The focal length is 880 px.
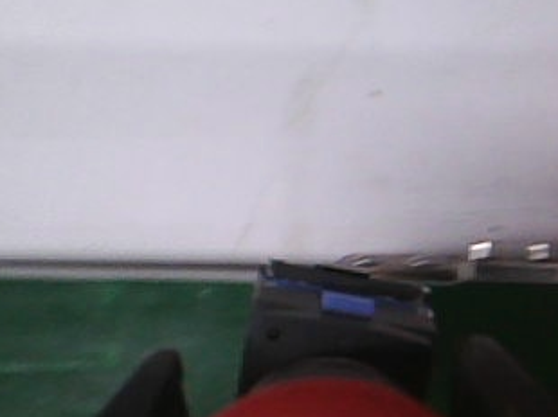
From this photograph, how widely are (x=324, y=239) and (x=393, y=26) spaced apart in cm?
7.6

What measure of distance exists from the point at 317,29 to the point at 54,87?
0.093 meters

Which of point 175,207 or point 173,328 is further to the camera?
point 175,207

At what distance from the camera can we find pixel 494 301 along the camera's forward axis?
0.220 meters

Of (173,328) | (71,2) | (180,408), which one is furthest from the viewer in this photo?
(71,2)

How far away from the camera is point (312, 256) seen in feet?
0.972

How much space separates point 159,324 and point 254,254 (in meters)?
0.073

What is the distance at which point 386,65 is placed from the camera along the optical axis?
11.61 inches

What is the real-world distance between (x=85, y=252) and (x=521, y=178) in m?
0.148

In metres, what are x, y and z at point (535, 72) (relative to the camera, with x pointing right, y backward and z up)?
(0.085, -0.288, 0.045)

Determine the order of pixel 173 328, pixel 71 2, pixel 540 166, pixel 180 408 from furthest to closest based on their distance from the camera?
1. pixel 71 2
2. pixel 540 166
3. pixel 173 328
4. pixel 180 408

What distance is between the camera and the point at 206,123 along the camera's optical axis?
11.89 inches

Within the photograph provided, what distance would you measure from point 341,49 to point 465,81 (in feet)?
0.141

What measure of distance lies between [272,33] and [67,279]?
115mm

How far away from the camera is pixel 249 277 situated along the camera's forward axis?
23.1 centimetres

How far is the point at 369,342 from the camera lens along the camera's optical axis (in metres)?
0.109

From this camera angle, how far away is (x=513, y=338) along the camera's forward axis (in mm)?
219

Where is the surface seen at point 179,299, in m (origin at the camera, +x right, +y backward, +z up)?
(-0.026, -0.230, -0.023)

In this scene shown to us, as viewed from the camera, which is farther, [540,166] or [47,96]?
[47,96]

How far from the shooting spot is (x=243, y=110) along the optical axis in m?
0.301

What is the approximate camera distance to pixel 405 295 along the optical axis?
0.115 m

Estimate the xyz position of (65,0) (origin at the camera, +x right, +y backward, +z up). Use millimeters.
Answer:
(-74, -309, 72)

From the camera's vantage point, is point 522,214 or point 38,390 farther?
point 522,214
